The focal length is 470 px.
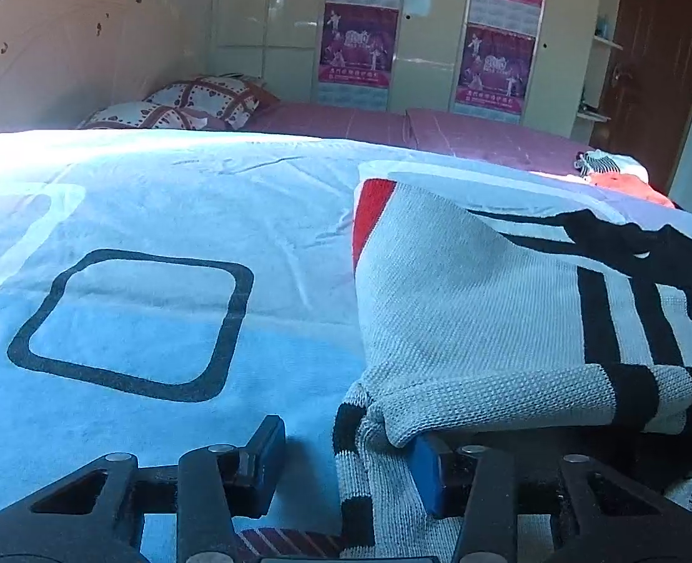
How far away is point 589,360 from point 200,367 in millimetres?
169

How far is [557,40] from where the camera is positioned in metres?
2.19

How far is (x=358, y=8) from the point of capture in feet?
7.19

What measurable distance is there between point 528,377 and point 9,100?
49.18 inches

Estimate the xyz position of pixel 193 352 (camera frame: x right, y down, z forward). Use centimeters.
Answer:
(-6.4, 2.9, 18.8)

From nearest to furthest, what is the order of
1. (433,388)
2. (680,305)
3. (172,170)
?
1. (433,388)
2. (680,305)
3. (172,170)

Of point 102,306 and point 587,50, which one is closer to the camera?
point 102,306

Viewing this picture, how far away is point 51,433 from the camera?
14.0 centimetres

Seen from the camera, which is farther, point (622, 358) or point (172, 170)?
point (172, 170)

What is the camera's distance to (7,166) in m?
0.36

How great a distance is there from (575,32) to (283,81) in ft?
5.48

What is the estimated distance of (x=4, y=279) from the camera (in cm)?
21.4

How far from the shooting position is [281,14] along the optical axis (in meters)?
2.22

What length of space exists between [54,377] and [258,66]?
255.3cm

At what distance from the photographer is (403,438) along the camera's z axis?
0.13 metres

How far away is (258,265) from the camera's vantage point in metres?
0.25

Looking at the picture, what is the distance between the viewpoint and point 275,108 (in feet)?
6.07

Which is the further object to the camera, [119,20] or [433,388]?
[119,20]

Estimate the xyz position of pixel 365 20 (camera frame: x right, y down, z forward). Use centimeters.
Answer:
(9.8, -139.6, 222.7)

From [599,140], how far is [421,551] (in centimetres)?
346.7

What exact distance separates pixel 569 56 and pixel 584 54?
0.341 ft

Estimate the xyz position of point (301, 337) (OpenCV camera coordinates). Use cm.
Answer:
(-2.0, 2.5, 20.5)

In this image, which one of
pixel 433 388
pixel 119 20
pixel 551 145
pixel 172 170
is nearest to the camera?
pixel 433 388
